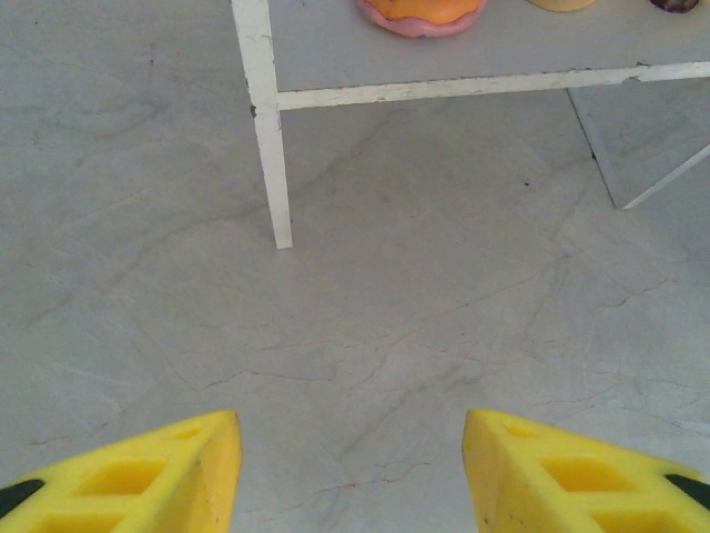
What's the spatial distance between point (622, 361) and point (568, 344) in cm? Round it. 4 cm
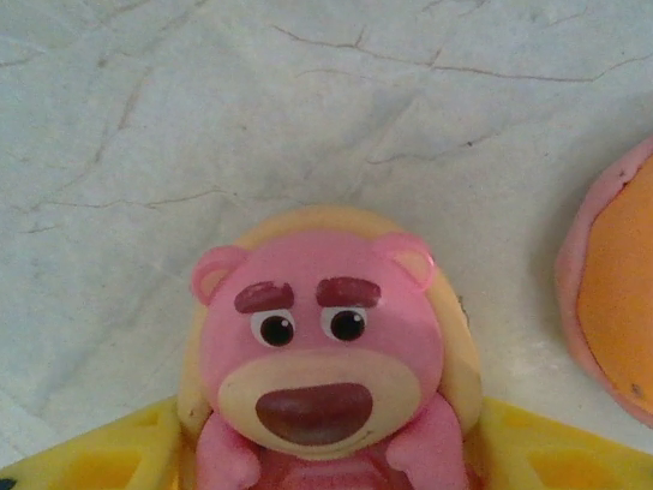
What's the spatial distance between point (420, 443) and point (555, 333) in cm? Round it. 5 cm
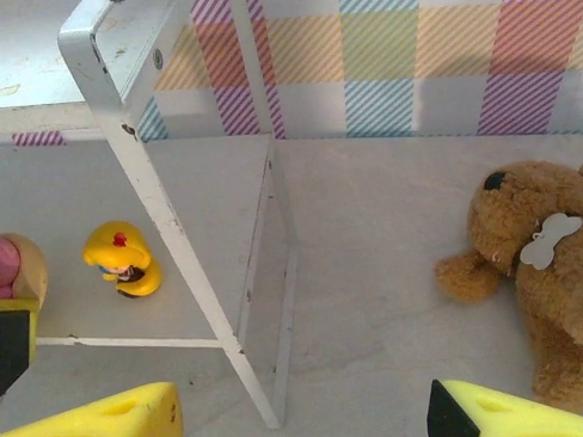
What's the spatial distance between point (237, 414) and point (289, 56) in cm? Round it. 41 cm
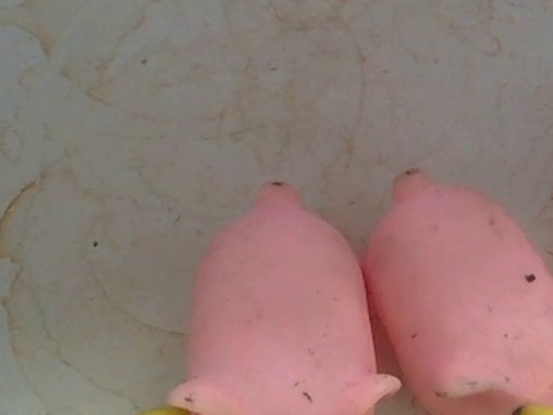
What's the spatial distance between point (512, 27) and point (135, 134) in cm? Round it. 9 cm
